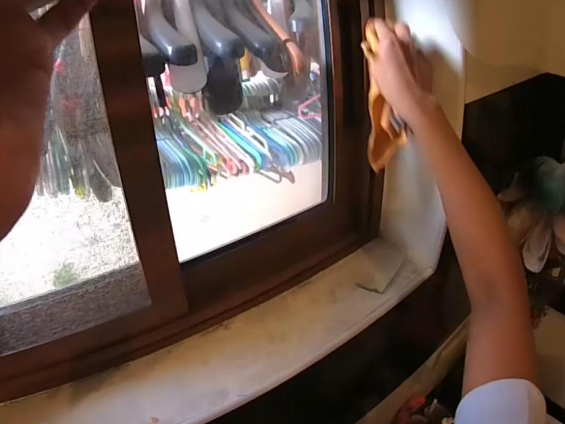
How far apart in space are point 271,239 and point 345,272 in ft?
0.453

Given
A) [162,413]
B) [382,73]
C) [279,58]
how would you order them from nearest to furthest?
[162,413], [382,73], [279,58]

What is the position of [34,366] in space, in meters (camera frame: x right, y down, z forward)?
(-0.271, 0.189, 0.343)

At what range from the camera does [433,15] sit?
416mm

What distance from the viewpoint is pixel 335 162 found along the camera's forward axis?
0.544 metres

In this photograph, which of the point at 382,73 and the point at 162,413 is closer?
the point at 162,413

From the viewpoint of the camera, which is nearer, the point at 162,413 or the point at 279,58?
the point at 162,413

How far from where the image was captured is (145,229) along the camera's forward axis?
367 mm

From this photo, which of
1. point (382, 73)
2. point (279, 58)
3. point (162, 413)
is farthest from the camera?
point (279, 58)

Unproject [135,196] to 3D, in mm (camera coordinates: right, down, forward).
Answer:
(-141, -14, 349)

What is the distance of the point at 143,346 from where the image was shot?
0.421 meters

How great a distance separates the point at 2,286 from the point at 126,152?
0.187 m

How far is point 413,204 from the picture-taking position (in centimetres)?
57.2

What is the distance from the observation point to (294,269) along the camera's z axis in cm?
55.1

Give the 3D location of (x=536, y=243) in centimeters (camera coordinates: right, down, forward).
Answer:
(46.0, 6.8, 56.6)

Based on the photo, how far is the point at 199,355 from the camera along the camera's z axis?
0.434 meters

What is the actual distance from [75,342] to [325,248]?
37.6cm

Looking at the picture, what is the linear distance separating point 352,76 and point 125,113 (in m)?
0.321

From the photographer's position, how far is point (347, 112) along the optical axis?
51.9cm

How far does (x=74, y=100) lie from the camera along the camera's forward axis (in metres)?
0.287

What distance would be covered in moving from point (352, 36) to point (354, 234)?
0.304m

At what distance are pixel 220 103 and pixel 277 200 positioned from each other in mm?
588
